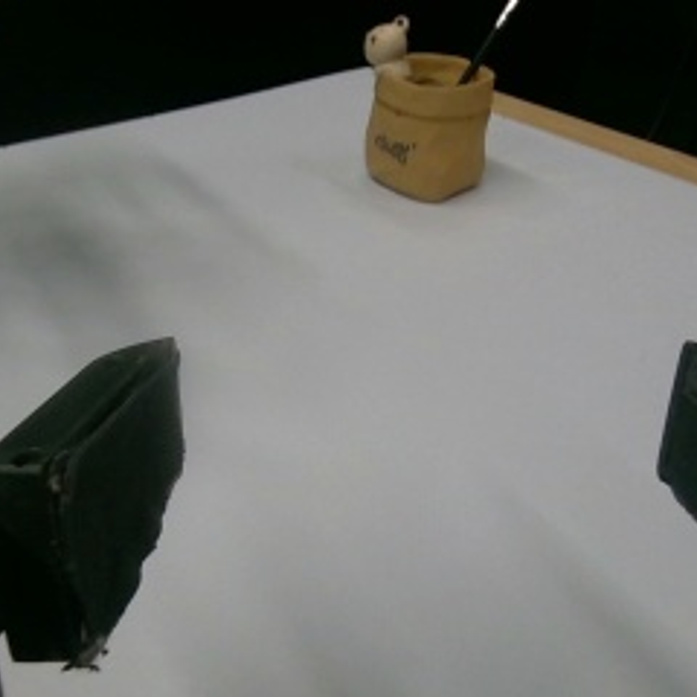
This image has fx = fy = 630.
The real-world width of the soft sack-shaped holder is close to eight centimetres.
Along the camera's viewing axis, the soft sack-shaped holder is forty centimetres out.
